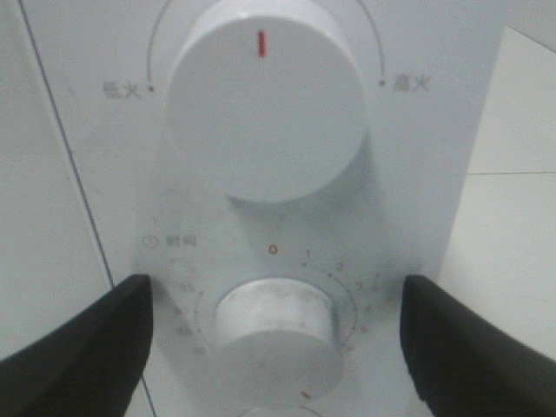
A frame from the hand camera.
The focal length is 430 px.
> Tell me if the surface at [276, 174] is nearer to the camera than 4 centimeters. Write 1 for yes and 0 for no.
0
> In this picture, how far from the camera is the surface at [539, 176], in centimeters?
40.6 centimeters.
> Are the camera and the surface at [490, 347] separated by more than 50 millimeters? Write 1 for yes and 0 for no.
1
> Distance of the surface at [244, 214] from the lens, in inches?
4.4 inches.
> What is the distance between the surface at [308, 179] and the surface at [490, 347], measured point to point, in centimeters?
4.6 centimeters.
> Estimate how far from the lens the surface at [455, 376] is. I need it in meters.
0.092 meters.
